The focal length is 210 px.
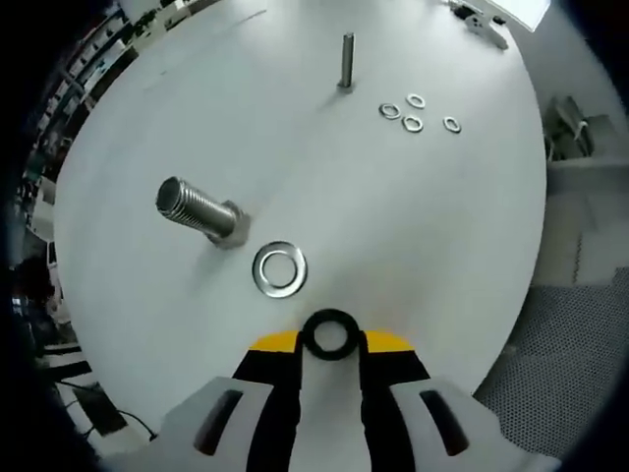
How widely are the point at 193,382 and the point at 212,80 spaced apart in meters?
0.336

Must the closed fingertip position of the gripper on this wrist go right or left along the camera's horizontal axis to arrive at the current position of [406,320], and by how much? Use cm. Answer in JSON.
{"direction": "right", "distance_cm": 5.7}

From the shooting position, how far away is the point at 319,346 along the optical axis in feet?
0.417

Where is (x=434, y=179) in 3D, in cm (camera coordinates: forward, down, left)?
(14.6, -4.9, -8.6)

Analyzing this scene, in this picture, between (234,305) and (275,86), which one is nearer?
(234,305)

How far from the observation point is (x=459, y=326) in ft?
0.419

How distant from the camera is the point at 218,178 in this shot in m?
0.151

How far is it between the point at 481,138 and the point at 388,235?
15.7cm

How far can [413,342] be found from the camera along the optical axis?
5.03 inches

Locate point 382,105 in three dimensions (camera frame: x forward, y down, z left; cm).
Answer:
(15.9, -12.4, -5.1)

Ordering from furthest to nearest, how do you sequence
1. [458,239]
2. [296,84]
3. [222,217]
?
[296,84] → [458,239] → [222,217]

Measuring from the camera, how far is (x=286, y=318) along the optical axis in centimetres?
13.3

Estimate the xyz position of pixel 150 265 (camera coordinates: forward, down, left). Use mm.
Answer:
(141, 23, 165)

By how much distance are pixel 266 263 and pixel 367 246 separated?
0.070 metres

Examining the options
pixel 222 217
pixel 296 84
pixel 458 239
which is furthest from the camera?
pixel 296 84

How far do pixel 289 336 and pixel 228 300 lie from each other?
65 millimetres

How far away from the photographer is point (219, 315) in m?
0.134

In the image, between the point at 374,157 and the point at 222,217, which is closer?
the point at 222,217

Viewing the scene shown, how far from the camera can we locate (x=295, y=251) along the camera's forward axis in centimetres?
14.0

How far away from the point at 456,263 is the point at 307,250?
0.112 m

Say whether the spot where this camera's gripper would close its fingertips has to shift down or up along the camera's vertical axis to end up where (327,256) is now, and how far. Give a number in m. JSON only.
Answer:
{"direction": "up", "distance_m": 0.040}

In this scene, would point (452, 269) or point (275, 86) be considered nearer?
point (452, 269)

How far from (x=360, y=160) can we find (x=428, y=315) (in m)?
0.125

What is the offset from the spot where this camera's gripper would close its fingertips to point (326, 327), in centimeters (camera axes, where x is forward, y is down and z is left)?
(0.7, 0.8, -0.2)

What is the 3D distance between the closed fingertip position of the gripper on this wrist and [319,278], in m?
0.028

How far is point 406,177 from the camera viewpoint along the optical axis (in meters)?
0.147

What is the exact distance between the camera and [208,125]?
0.162 metres
